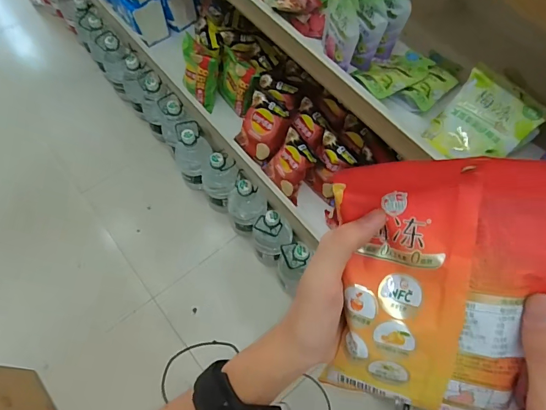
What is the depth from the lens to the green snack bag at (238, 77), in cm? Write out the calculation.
Edges: (225, 46), (241, 116)
Actual span parallel to the image plane: about 23.2 cm
Span in pixels = sqrt((241 - 225)^2 + (116 - 46)^2) = 72 px
Focal length: about 400 px
Distance = focal length * actual span / span in pixels = 400 * 23.2 / 72 = 128.9 cm
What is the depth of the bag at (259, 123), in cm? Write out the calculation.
Edges: (276, 101), (251, 158)
Actual span parallel to the image plane: about 19.3 cm
Span in pixels = sqrt((276 - 251)^2 + (158 - 101)^2) = 62 px
Distance = focal length * actual span / span in pixels = 400 * 19.3 / 62 = 124.5 cm
